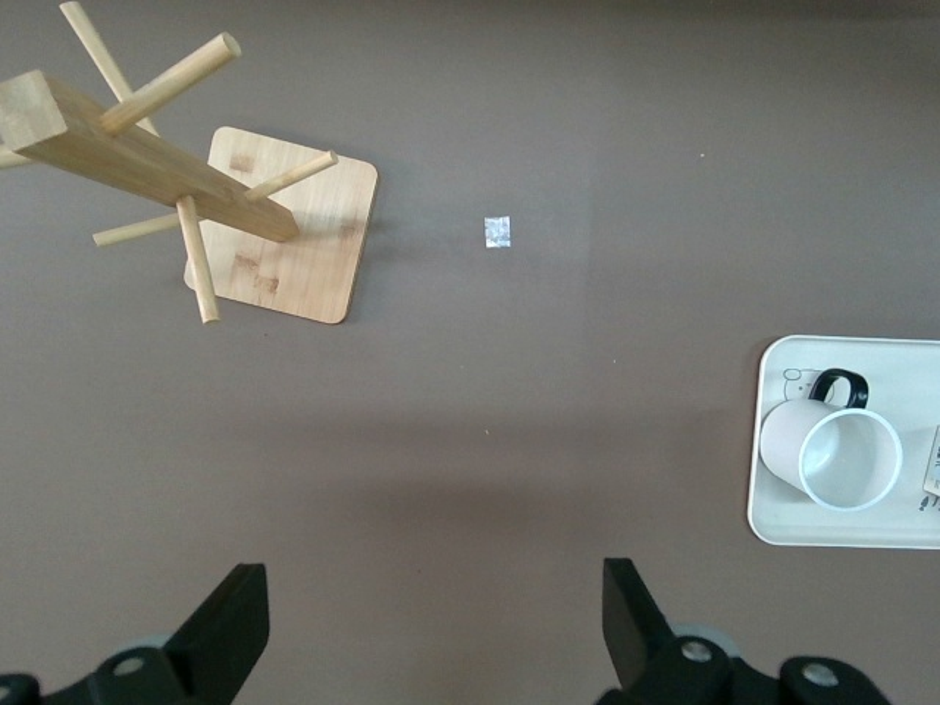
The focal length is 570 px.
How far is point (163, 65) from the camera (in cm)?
54.3
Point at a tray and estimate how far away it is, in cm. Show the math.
Location: (899, 367)
Endpoints: (843, 545), (849, 338)
Size in the image = √((849 − 843)² + (545 − 338)²) = 207 px
Real size ≈ 21.8 cm
Depth = focal length × real size ÷ size in the image = 570 × 21.8 ÷ 207 = 60.0 cm
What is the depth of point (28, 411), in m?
0.569
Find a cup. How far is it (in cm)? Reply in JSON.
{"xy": [837, 454], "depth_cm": 58.4}
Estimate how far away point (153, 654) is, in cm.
10.8
